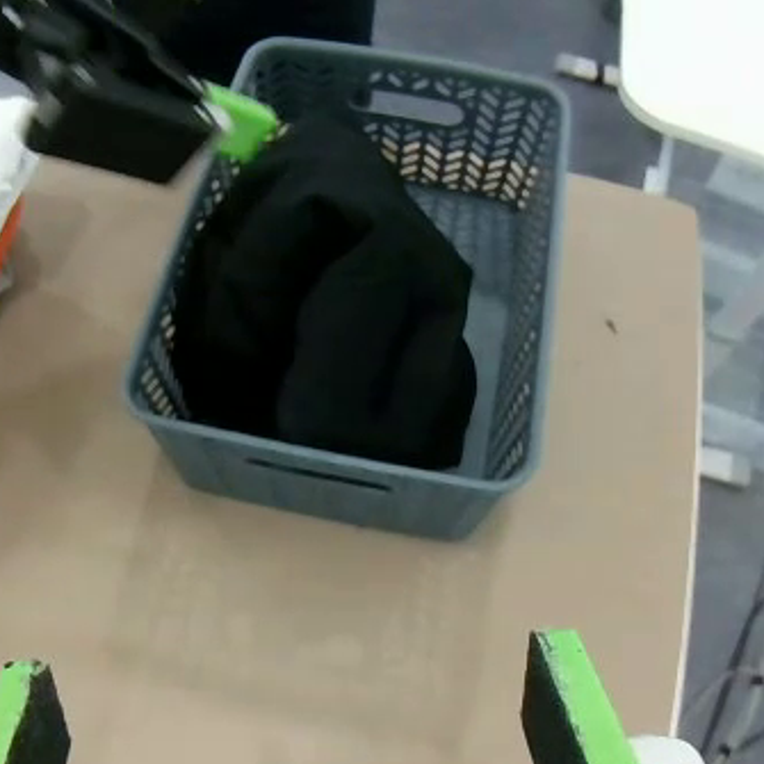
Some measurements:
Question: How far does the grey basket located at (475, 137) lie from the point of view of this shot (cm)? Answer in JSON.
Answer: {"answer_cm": 57.2}

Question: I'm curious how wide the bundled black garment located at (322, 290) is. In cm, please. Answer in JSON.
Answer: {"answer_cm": 16.4}

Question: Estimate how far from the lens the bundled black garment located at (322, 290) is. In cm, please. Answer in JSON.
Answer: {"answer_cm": 41.9}

